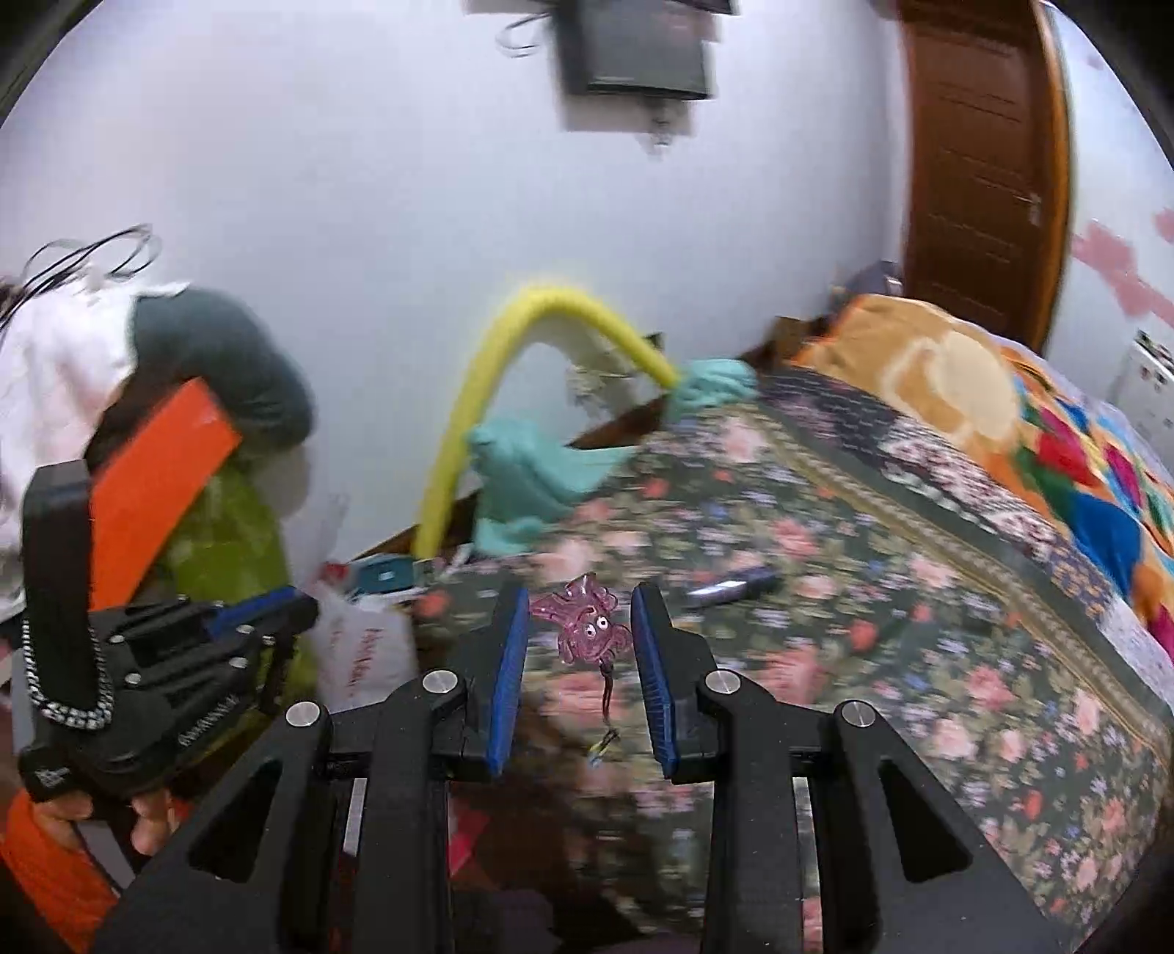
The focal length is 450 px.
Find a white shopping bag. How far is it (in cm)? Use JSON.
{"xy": [360, 643], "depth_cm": 72.8}
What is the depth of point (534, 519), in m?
0.927
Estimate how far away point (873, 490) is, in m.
0.443
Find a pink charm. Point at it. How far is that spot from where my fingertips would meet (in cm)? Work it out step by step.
Where the fingertips would meet: pixel (576, 610), depth ≈ 12.9 cm
Pink charm: pixel (585, 607), depth ≈ 12.8 cm
Forward = object depth - fingertip depth = 12.8 - 12.9 = -0.1 cm
Right of the fingertips ≈ 0.3 cm
Down from the fingertips ≈ -0.1 cm
Distance = √(forward² + right² + down²) = √((-0.1)² + 0.3² + (-0.1)²) = 0.3 cm
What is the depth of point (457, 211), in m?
0.748
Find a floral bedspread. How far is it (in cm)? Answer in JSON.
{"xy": [935, 610], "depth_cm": 32.0}
